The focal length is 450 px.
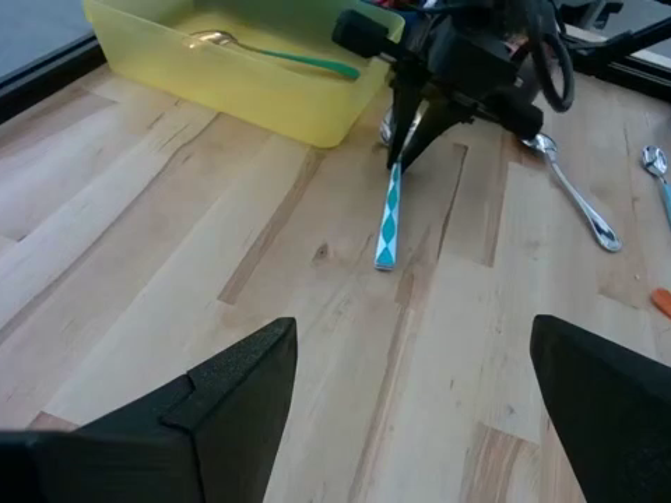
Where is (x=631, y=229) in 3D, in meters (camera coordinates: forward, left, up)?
(0.402, -0.279, 0.020)

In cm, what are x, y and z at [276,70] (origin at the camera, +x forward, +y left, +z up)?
(37.4, 4.7, 14.7)

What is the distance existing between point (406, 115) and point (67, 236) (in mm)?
265

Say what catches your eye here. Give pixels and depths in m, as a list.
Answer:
- teal-and-white patterned handle (389, 225): 0.352 m

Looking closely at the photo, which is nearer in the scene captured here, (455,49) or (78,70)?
(455,49)

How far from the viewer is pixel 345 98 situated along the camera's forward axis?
1.240ft

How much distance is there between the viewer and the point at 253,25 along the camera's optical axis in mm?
545

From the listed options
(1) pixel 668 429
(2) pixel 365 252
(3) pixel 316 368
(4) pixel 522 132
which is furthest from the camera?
(4) pixel 522 132

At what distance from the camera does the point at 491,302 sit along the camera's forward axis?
32.4 cm

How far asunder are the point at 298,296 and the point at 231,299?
0.043 metres

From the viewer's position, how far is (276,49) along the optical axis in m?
0.523

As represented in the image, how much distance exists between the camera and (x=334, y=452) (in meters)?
0.244

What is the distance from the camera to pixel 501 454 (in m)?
0.252

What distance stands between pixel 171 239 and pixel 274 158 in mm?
119

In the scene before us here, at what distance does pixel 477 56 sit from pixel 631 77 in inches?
17.77

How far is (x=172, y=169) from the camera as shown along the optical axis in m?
0.372

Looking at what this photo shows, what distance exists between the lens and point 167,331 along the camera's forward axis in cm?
27.9

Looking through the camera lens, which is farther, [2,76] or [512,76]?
[2,76]
